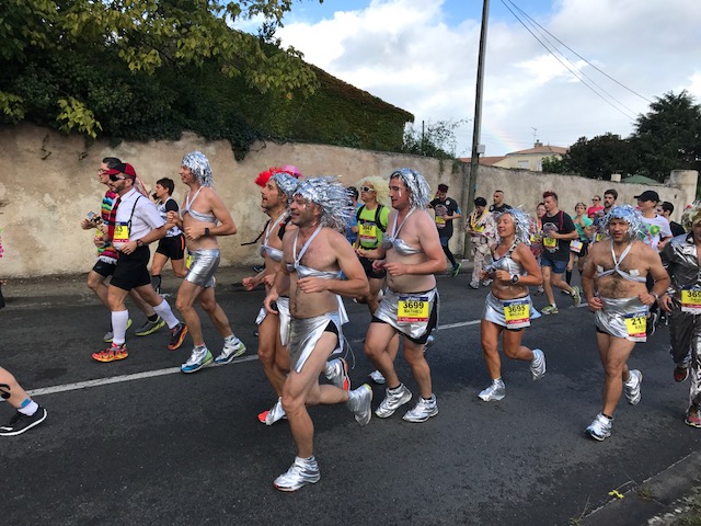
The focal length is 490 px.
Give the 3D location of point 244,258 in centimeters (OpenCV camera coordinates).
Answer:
(-230, -11, 1068)

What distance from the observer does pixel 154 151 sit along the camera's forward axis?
9.30 metres

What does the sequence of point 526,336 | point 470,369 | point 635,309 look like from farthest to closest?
1. point 526,336
2. point 470,369
3. point 635,309

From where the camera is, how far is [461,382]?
4.75 meters

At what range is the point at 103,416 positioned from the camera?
12.2 feet

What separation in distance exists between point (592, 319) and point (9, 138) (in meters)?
9.72

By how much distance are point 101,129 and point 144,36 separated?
5.68 feet

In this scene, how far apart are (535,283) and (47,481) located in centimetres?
376

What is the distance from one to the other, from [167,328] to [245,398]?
94.6 inches

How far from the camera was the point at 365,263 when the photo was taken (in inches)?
238

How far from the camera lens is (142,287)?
5.16m

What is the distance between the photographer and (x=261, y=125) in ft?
36.5

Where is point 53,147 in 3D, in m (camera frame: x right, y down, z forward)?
(-5.05, -1.96, 8.34)

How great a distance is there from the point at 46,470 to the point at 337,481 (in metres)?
1.78

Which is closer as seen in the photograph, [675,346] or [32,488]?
[32,488]

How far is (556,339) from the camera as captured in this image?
253 inches

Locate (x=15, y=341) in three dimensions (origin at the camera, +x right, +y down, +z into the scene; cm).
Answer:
(-367, 86, 538)

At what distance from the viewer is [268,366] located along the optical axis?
12.1ft

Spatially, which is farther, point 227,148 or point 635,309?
point 227,148

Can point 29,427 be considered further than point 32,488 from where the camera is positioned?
Yes

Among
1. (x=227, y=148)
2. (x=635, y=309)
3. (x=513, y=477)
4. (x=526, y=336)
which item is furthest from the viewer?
(x=227, y=148)

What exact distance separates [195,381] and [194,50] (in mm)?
5978

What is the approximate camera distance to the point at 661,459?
3.51 metres
